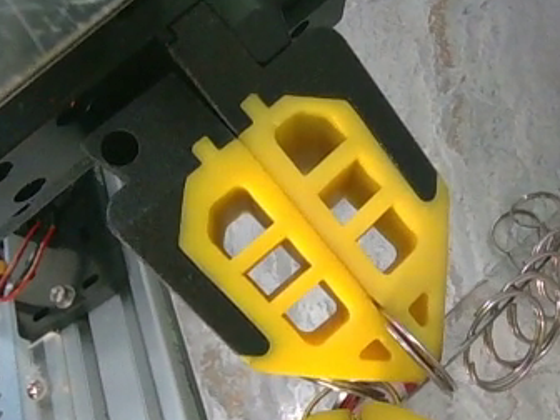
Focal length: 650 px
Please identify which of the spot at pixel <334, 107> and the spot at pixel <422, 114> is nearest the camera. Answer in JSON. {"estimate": "spot at pixel <334, 107>"}
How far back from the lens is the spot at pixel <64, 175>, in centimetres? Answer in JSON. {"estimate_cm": 13.1}
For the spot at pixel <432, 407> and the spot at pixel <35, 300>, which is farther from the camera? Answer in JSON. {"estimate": "spot at pixel <35, 300>"}
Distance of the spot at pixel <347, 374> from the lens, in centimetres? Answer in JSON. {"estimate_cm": 12.2}
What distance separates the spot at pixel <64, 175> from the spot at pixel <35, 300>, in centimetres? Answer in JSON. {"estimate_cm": 28.0}
